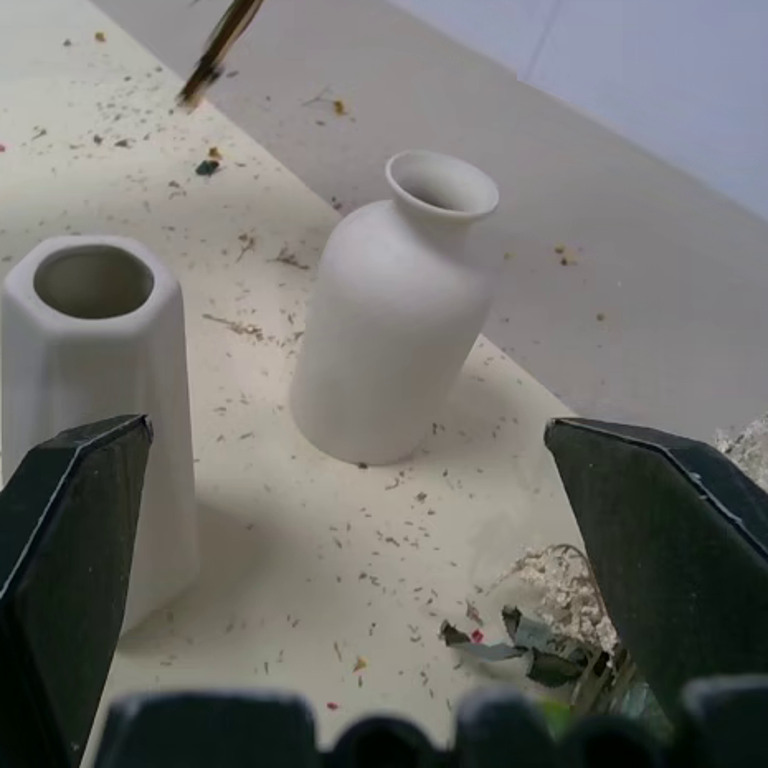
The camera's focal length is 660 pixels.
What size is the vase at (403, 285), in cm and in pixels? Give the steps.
Real size: about 14.4 cm
Endpoints: (360, 461), (437, 153)
Size in the image = sqrt((437 - 360)^2 + (461 - 153)^2) = 317 px
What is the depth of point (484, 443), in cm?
35.1
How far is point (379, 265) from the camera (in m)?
0.257
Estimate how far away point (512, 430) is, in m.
0.361
